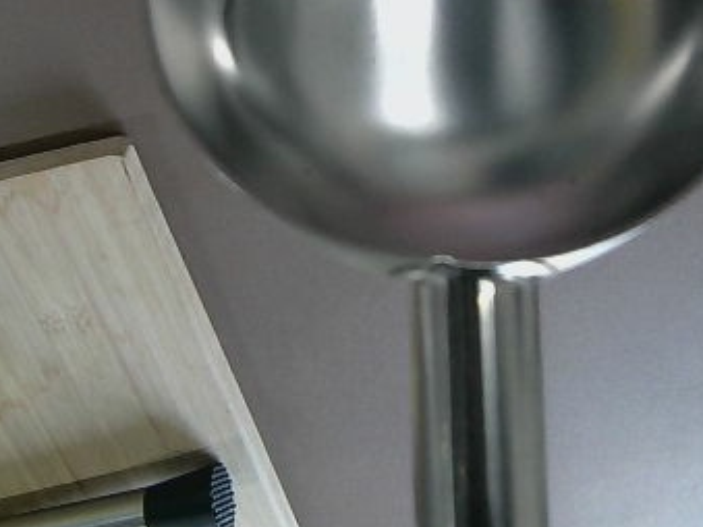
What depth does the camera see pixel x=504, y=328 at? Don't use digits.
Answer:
Eleven centimetres.
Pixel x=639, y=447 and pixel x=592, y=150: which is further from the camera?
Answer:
Pixel x=639, y=447.
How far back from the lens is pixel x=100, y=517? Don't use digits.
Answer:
Forty-six centimetres.
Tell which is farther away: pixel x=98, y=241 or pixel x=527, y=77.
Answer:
Pixel x=98, y=241.
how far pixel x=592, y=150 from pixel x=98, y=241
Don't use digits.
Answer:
Thirty centimetres.
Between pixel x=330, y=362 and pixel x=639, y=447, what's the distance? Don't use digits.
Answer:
Seventeen centimetres.
